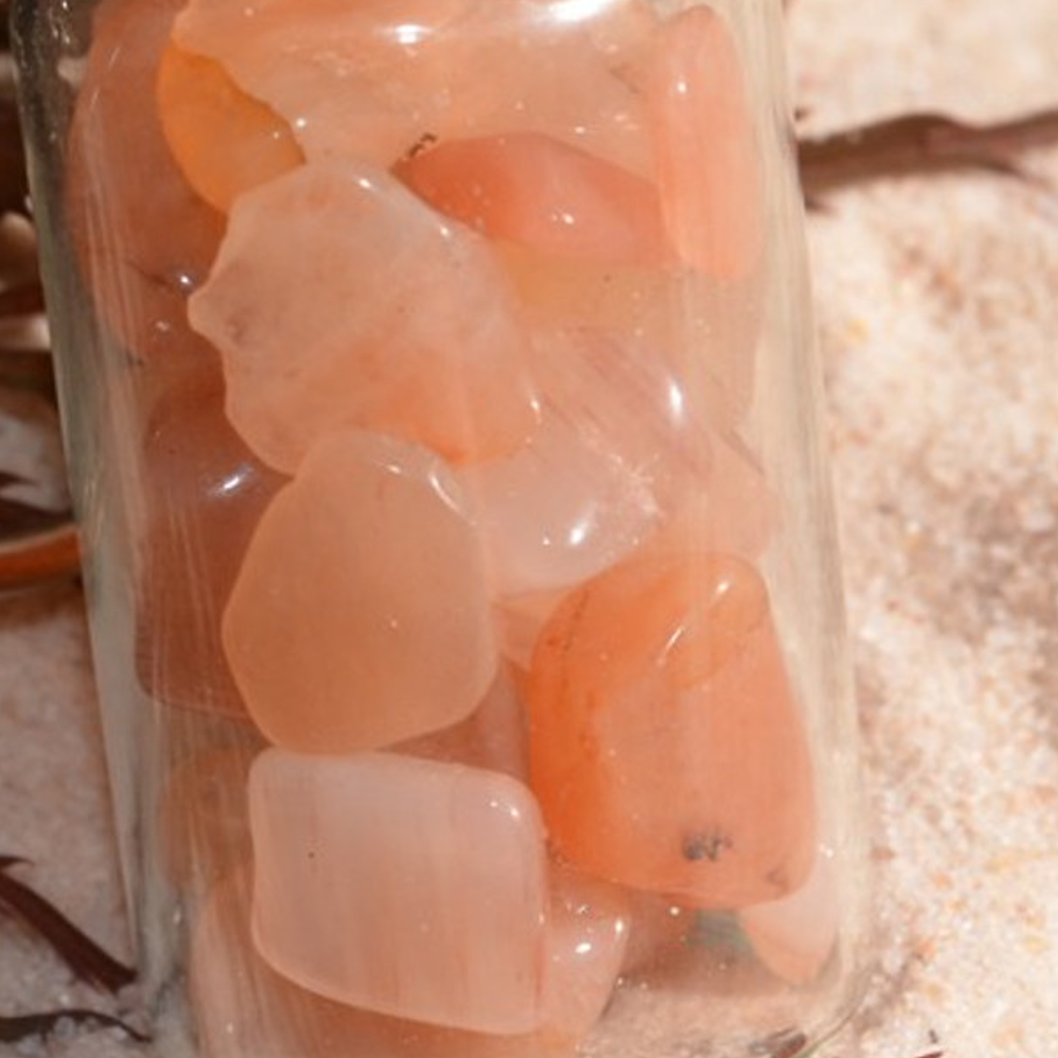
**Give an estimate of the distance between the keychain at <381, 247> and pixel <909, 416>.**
4 centimetres

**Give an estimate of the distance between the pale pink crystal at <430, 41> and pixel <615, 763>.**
2 centimetres

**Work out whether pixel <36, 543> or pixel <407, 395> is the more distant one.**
Pixel <36, 543>

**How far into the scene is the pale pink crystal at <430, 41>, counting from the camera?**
13 centimetres

